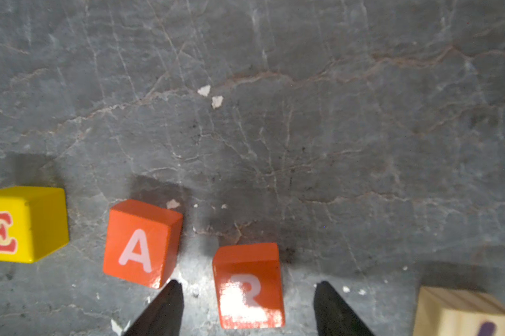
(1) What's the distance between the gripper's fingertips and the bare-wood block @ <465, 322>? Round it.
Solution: 9cm
